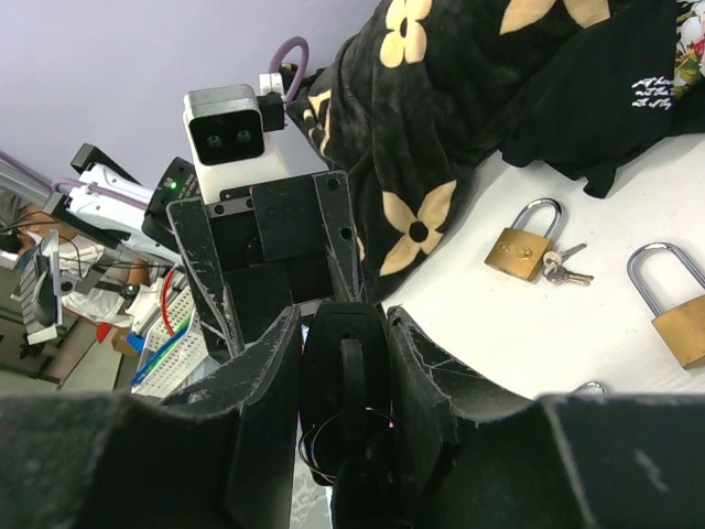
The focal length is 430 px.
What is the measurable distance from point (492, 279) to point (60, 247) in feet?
2.626

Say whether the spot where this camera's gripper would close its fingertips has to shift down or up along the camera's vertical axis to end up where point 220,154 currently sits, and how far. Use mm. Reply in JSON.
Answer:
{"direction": "up", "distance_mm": 85}

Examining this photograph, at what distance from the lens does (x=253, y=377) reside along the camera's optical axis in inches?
3.38

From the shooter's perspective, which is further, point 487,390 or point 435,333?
point 435,333

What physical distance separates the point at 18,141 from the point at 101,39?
23.3 centimetres

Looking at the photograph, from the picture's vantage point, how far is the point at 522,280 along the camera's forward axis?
0.480 metres

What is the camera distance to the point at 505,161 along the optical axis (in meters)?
0.532

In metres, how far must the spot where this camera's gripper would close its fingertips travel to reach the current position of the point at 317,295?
0.146

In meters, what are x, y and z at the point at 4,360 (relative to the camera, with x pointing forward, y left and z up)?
(4.308, 3.517, -0.962)

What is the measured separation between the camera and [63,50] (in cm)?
64.9

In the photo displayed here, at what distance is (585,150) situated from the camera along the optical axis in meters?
0.434

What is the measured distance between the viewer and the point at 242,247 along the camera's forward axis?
26.8 cm

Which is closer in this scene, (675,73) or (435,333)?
(675,73)

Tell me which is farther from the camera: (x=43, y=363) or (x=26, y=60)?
(x=43, y=363)

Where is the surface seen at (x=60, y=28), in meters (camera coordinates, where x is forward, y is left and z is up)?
(0.631, 0.433, 0.352)

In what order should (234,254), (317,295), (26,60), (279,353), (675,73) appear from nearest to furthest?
(279,353), (234,254), (317,295), (675,73), (26,60)

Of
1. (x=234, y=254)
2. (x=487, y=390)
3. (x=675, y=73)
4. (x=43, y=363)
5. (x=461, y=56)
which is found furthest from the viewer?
(x=43, y=363)

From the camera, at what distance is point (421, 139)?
550 millimetres

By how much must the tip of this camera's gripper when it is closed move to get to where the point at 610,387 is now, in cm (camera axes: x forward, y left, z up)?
(21.7, -22.4, -8.8)

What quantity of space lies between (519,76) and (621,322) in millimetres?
315

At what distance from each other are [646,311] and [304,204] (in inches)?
12.43

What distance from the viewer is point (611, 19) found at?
420 millimetres

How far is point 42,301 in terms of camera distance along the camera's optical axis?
2.500 feet

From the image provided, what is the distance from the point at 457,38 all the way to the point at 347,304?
1.597ft

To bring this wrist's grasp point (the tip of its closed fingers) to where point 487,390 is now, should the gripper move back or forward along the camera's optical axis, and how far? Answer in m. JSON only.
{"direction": "back", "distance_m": 0.072}

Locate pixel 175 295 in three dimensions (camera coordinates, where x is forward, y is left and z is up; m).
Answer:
(1.171, 0.482, -0.082)

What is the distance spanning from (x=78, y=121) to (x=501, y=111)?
2.207ft
